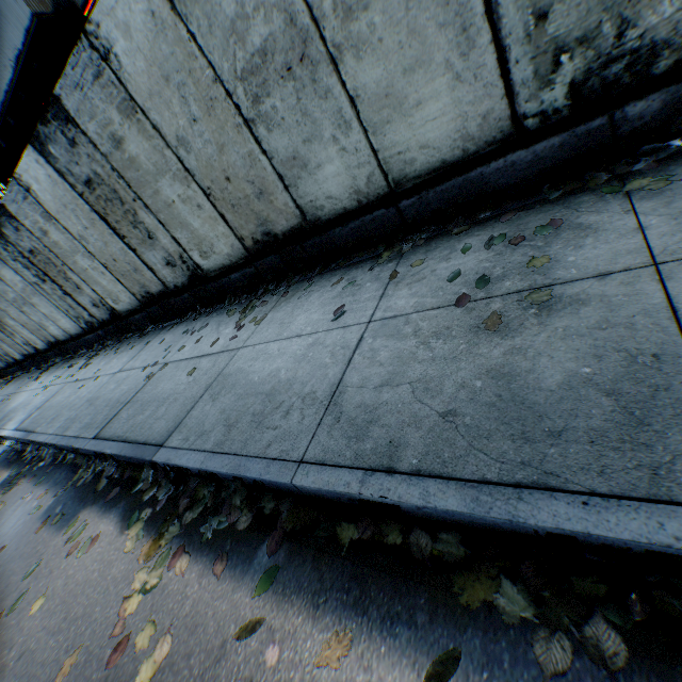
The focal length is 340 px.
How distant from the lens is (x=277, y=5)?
2.91 metres

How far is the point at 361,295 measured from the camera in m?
3.42

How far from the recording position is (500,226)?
302cm

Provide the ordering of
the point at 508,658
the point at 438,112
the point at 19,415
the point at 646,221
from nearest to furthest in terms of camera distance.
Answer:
1. the point at 508,658
2. the point at 646,221
3. the point at 438,112
4. the point at 19,415

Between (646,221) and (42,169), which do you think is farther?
(42,169)

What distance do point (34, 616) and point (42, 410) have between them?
6167mm

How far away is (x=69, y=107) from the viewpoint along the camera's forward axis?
4453 mm

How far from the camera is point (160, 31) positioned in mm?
3402

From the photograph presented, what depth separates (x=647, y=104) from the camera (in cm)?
247

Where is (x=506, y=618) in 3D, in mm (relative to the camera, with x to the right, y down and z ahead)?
(607, 1017, 1249)

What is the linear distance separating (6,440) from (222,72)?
365 inches

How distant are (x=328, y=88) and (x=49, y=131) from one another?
4439 millimetres

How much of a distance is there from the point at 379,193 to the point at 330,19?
1.47 metres

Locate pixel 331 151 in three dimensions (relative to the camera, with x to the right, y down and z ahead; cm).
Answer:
(-10, -199, 359)

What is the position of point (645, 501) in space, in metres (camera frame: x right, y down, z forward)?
(1.01, 0.53, 1.14)

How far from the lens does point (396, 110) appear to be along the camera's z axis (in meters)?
3.11

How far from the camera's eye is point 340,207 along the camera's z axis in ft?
13.1

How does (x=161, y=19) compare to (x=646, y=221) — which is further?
(x=161, y=19)

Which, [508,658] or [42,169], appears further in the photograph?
[42,169]

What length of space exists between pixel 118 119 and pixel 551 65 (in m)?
4.78

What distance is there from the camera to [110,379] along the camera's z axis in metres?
6.21

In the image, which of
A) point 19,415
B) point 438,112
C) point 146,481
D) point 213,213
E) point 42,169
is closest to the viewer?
point 438,112

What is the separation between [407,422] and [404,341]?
0.74 meters
